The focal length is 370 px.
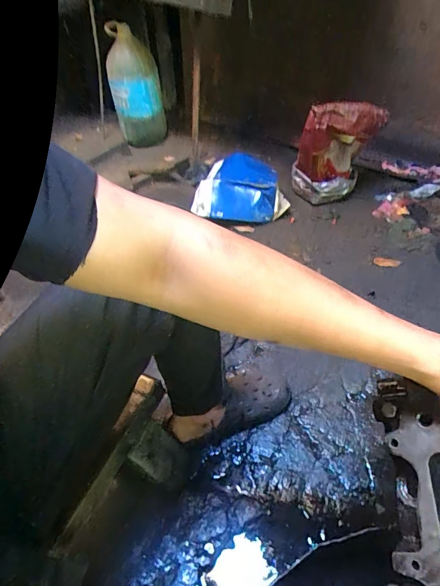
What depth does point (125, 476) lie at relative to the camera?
719 millimetres

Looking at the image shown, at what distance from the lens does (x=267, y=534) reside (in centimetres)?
65.9

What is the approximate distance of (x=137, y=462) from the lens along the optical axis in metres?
0.645

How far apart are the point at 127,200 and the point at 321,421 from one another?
2.253 feet

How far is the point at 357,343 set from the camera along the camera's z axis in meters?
0.297

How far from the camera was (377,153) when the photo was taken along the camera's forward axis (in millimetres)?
1468

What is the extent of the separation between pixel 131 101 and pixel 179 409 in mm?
1354

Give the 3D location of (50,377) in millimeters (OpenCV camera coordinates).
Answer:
(-203, 101, 443)

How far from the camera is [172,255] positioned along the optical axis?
0.905 ft

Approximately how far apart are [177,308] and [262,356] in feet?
2.104

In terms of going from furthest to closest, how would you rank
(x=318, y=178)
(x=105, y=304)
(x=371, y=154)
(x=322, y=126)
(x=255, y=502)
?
(x=371, y=154), (x=318, y=178), (x=322, y=126), (x=255, y=502), (x=105, y=304)

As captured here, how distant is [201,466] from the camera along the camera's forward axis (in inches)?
29.20

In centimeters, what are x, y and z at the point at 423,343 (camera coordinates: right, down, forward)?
(16.2, 4.0, 29.4)

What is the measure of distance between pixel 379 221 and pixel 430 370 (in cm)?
103.4

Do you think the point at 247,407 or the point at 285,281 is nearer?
the point at 285,281

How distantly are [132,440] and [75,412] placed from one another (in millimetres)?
183

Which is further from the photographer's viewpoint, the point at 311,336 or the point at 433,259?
the point at 433,259

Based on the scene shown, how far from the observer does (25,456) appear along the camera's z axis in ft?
1.430

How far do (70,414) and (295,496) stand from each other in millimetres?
471

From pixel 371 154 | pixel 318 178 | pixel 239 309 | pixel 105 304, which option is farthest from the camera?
pixel 371 154

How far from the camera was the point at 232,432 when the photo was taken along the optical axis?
0.787 m

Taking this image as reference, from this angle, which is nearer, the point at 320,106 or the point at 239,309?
the point at 239,309

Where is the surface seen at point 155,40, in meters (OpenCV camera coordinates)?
(-0.326, -1.285, 1.882)
